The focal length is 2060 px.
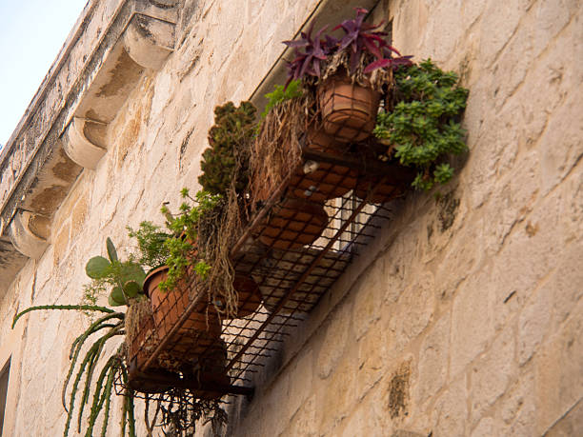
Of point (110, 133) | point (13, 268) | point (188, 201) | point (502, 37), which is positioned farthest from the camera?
point (13, 268)

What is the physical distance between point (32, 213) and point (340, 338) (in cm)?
912

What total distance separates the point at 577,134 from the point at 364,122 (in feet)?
3.57

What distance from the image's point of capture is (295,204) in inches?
258

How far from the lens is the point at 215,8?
11.7 m

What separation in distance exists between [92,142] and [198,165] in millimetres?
3390

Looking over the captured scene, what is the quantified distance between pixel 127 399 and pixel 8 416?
7.24 m

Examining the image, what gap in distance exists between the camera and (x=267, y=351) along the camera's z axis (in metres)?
8.10

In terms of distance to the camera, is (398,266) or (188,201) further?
(188,201)

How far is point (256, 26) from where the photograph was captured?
10.4 metres

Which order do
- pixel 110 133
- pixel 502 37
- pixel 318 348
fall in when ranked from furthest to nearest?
1. pixel 110 133
2. pixel 318 348
3. pixel 502 37

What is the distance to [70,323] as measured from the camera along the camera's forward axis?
535 inches

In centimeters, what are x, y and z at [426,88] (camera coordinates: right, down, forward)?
(41, -40, 631)

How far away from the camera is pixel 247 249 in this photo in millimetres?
6948

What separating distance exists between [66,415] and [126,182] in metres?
1.55

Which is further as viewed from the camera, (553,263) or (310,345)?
(310,345)

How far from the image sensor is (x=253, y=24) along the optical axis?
10.5 meters

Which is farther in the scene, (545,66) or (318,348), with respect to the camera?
(318,348)

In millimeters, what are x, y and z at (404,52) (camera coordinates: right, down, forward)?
(402, -590, 7348)

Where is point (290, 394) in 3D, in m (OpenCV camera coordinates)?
(-0.01, 0.64, 7.52)

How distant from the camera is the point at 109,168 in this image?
14.1 m

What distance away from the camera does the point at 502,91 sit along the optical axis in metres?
5.97

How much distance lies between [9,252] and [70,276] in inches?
104
